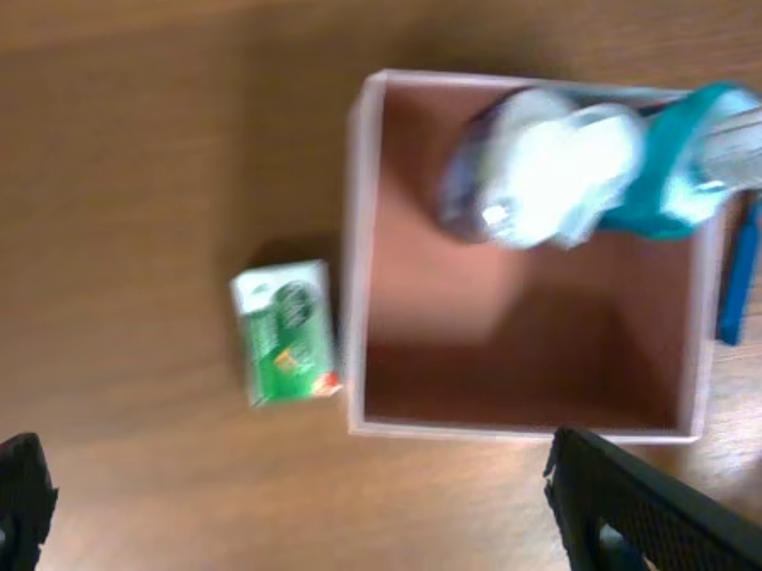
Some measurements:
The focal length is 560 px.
the green packet distance (gripper tips) = 27 cm
